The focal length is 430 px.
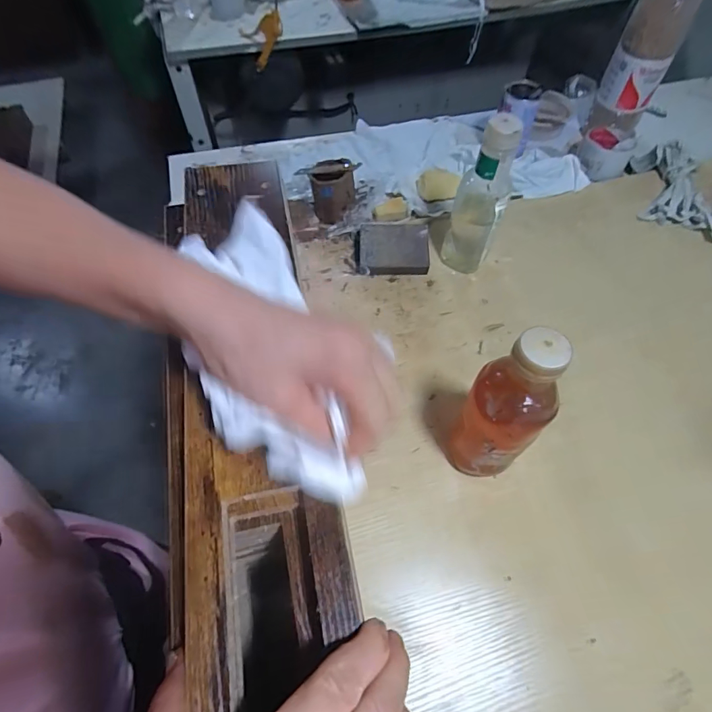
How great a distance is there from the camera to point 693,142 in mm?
835

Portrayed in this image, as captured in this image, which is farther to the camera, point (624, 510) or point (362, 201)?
point (362, 201)

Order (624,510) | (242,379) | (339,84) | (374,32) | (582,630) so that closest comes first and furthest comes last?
(242,379) → (582,630) → (624,510) → (374,32) → (339,84)

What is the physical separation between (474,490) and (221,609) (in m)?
0.32

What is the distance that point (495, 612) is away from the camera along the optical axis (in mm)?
398

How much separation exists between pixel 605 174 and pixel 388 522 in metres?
0.69

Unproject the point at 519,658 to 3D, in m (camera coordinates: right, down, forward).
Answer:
(0.148, 0.273, 0.379)

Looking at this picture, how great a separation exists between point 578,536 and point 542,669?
128 mm

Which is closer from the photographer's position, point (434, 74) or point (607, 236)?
point (607, 236)

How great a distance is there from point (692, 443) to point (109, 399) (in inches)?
63.41

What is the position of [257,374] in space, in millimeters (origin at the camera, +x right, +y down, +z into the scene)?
(-51, 10, 219)

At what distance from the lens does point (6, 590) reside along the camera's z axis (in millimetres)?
176

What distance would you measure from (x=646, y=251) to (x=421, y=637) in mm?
618

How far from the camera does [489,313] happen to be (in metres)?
0.58

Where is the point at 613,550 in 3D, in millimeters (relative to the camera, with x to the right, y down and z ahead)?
(261, 198, 430)

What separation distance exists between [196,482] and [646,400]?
518 millimetres

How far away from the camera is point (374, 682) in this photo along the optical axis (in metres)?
0.18

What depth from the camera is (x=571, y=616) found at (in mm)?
398

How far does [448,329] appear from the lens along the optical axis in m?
0.57

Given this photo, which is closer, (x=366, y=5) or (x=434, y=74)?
(x=366, y=5)

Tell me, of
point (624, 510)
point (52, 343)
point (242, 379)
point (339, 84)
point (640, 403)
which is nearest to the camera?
point (242, 379)

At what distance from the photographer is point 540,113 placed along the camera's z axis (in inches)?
31.02

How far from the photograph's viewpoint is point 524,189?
712 millimetres
